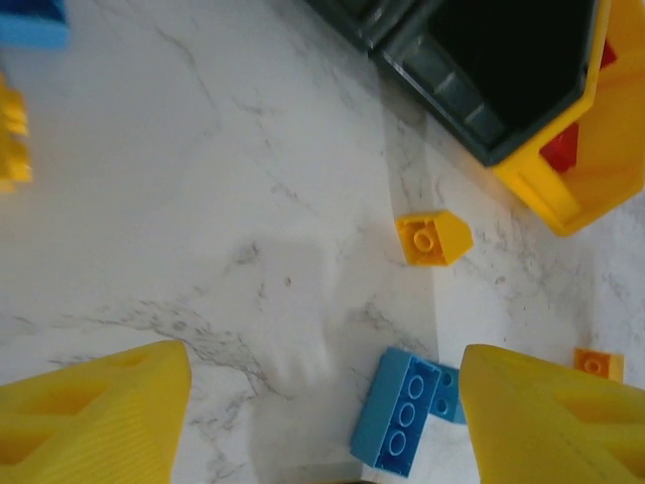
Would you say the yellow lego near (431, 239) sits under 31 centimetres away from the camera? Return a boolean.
true
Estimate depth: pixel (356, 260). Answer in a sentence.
As far as I can tell, pixel (356, 260) is 23.1 centimetres from the camera.
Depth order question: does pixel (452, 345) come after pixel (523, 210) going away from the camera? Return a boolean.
false
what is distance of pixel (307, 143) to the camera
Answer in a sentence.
Relative to the camera, pixel (307, 143) sits at a depth of 21.2 centimetres.
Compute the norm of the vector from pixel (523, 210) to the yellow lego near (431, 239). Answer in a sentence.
The yellow lego near (431, 239) lies at a distance from pixel (523, 210) of about 16.0 centimetres.
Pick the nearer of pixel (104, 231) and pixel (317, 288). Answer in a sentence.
Looking at pixel (104, 231) and pixel (317, 288), what sits nearer the lens is pixel (104, 231).
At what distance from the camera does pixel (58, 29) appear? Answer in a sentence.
Pixel (58, 29) lies at roughly 12.8 centimetres from the camera.
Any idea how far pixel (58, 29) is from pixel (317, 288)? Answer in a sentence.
distance from pixel (58, 29) to pixel (317, 288) is roughly 15.4 centimetres
